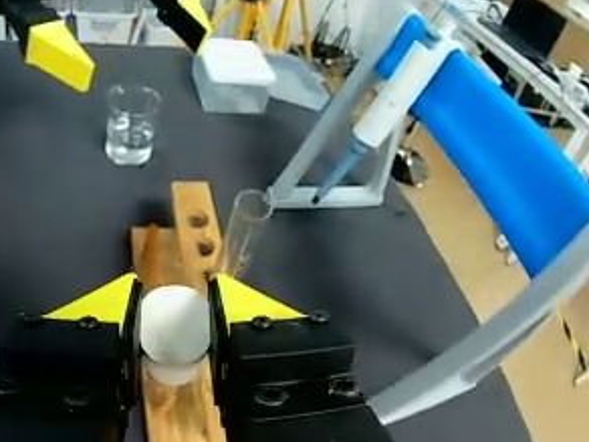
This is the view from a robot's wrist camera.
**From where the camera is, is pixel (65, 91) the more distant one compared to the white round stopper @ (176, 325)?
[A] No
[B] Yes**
B

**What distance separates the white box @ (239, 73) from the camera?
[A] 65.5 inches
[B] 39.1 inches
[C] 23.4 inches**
C

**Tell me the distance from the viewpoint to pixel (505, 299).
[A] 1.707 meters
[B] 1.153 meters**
A

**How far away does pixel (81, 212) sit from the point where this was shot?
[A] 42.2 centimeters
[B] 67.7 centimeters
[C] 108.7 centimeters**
A

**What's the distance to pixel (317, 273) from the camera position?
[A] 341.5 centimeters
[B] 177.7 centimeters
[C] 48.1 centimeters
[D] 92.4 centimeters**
C

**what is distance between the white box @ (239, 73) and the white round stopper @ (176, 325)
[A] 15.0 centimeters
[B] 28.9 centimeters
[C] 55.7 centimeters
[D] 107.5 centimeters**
C

